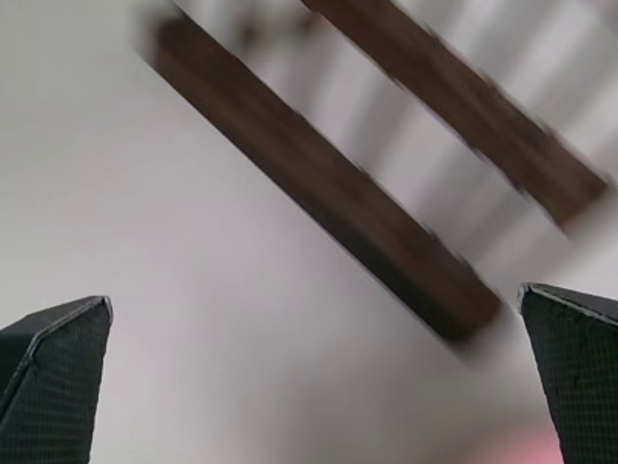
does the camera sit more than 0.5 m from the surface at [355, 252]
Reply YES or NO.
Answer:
NO.
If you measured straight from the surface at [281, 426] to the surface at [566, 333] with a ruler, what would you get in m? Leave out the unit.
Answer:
0.151
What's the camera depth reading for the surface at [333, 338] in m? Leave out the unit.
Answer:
0.248
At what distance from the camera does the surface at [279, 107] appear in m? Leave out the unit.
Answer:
0.291
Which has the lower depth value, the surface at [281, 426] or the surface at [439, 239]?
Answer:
surface at [281, 426]
